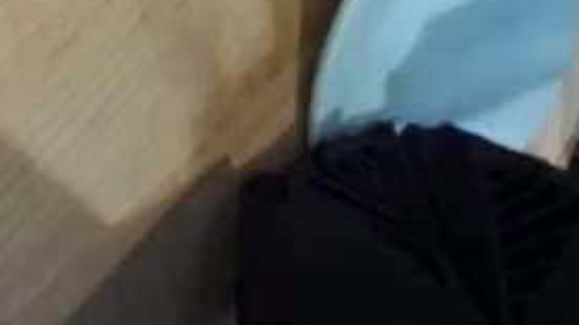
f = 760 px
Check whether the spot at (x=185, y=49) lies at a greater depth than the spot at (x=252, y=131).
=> no
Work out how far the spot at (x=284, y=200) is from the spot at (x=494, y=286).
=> 0.045m
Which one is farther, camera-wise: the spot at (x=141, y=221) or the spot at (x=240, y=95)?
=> the spot at (x=240, y=95)
